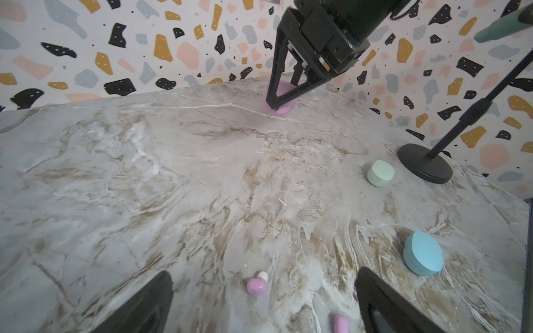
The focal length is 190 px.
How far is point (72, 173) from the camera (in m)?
0.273
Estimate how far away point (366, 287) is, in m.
0.086
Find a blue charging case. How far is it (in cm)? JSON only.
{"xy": [422, 251], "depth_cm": 26.0}
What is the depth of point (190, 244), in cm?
23.7
